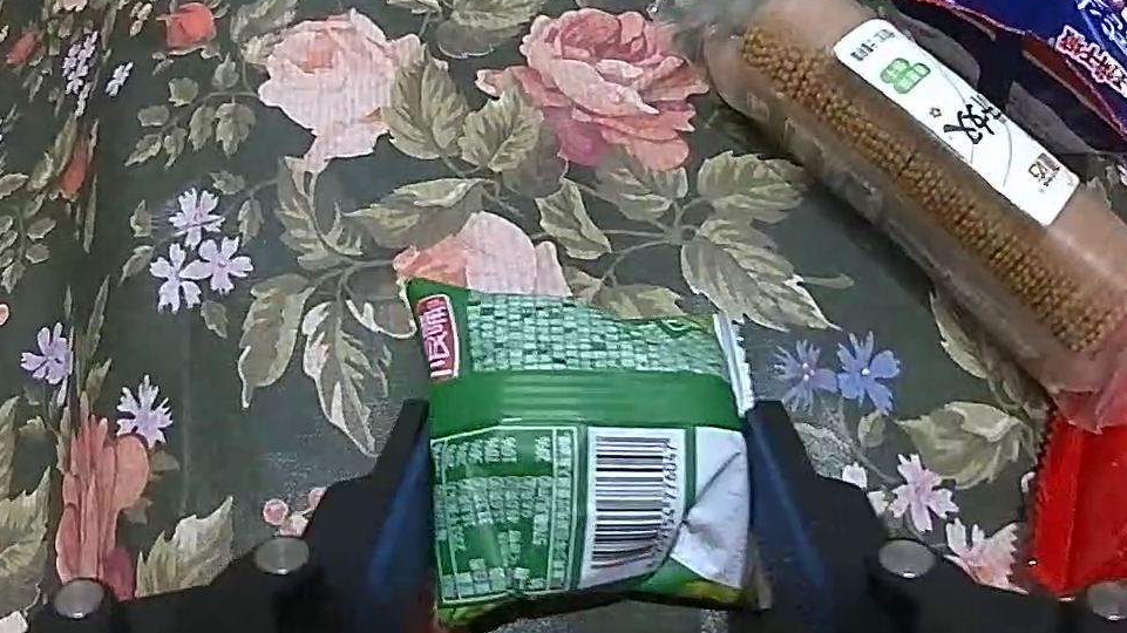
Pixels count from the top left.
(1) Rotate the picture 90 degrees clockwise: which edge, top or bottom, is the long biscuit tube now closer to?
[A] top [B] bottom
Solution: B
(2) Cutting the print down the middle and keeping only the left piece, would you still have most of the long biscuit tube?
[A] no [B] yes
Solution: A
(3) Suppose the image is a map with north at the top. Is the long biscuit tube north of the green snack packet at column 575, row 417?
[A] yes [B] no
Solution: A
